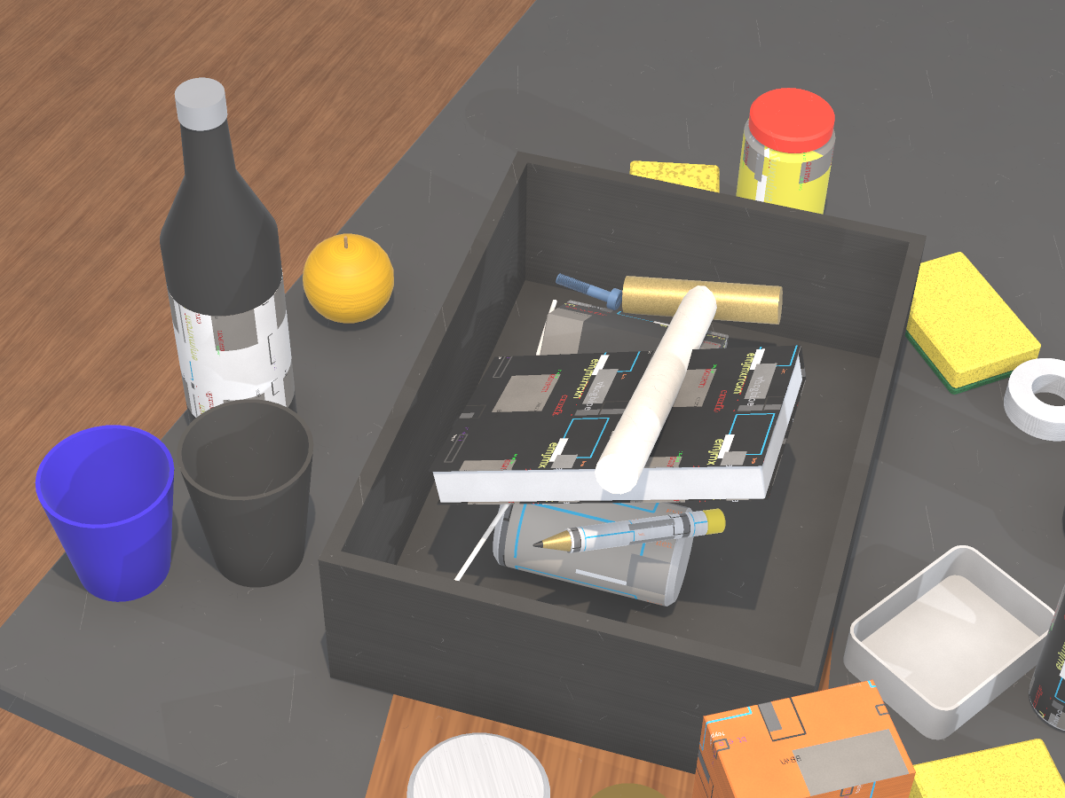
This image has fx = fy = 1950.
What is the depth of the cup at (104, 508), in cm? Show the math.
True span ≈ 11.5 cm
Edges: (104, 426), (104, 599)
Span in the image = 599 − 426 = 173 px
Distance from the camera = focal length × true span / span in the image = 1950 × 11.5 / 173 = 129.6 cm
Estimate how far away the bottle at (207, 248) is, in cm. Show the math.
True span ≈ 7.4 cm
Edges: (162, 254), (278, 241)
Span in the image = √((278 − 162)² + (254 − 241)²) = 117 px
Distance from the camera = focal length × true span / span in the image = 1950 × 7.4 / 117 = 123.3 cm
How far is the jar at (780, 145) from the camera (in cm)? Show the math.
True span ≈ 6.6 cm
Edges: (743, 140), (831, 154)
Span in the image = √((831 − 743)² + (154 − 140)²) = 89 px
Distance from the camera = focal length × true span / span in the image = 1950 × 6.6 / 89 = 144.6 cm
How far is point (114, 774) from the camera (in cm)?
206.7
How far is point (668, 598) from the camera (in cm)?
125.5
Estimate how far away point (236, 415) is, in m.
1.274
